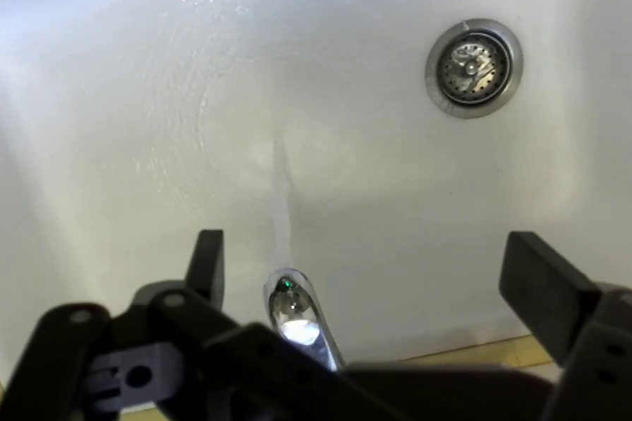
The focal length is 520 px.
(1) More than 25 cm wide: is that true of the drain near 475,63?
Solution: no
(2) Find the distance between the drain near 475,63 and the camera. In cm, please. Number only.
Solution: 59.7
